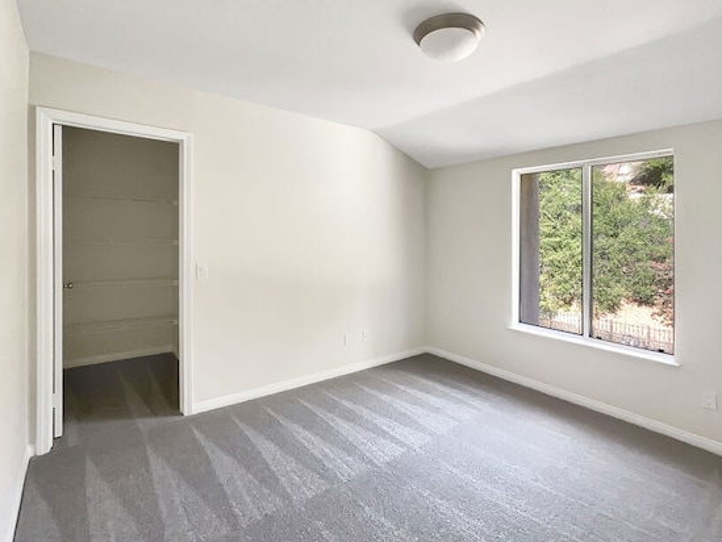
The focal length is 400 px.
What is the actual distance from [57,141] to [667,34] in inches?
143

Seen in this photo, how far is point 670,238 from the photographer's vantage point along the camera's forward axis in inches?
116

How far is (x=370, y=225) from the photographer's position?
13.9 feet

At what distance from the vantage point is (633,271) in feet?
10.4

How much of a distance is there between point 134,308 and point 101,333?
42cm

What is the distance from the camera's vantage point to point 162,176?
16.0ft

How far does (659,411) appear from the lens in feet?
9.54

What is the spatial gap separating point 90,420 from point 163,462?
0.98 m

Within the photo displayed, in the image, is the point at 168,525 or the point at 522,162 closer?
the point at 168,525

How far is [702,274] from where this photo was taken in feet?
8.86

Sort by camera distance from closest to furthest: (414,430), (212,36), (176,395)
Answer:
(212,36) → (414,430) → (176,395)

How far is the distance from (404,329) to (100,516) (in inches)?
130

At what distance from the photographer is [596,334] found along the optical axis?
3.42 meters

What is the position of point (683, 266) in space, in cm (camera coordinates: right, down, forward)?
(227, -3, 280)

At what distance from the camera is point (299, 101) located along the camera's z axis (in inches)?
130

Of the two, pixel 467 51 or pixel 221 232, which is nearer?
pixel 467 51

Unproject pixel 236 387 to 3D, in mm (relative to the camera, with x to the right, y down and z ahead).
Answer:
(-1048, 980, 3378)

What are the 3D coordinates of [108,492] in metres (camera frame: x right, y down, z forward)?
(-1.37, 1.20, 2.18)

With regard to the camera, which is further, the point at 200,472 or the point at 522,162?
the point at 522,162

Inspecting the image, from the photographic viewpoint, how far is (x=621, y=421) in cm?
307

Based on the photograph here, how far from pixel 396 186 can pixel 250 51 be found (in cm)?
232

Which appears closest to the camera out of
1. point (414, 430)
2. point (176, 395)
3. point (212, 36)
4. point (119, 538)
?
point (119, 538)

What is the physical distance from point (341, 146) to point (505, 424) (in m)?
2.86
